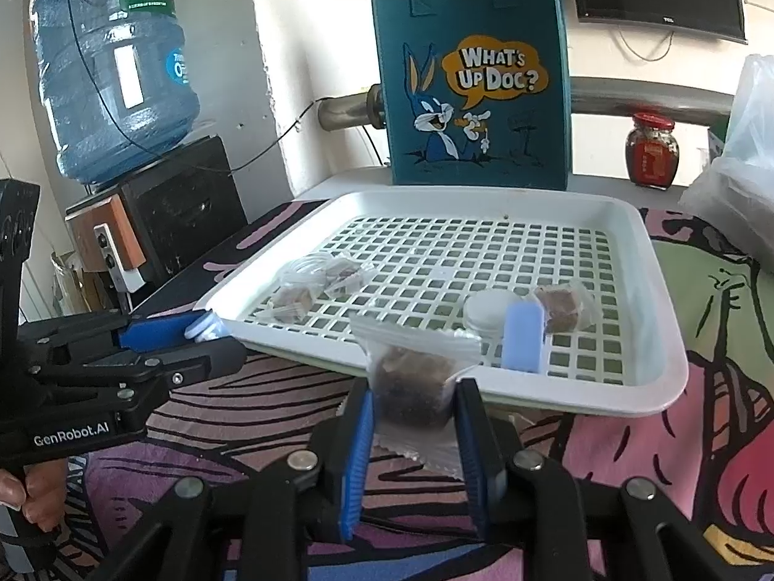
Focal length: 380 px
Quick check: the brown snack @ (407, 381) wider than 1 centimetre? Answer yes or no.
yes

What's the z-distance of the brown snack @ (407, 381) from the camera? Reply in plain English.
The brown snack @ (407, 381) is at a depth of 11.2 centimetres.

